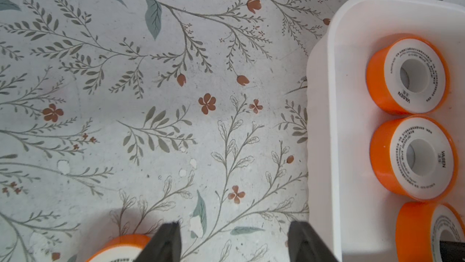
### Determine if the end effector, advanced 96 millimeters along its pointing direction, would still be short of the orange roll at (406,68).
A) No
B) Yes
B

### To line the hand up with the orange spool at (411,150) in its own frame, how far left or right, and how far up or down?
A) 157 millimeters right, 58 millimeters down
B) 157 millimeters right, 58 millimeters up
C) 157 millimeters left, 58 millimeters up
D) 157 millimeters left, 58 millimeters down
A

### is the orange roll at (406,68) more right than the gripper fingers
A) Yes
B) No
A

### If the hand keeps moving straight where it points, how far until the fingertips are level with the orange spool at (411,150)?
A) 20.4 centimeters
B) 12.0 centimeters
B

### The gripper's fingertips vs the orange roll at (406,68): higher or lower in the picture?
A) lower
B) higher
A

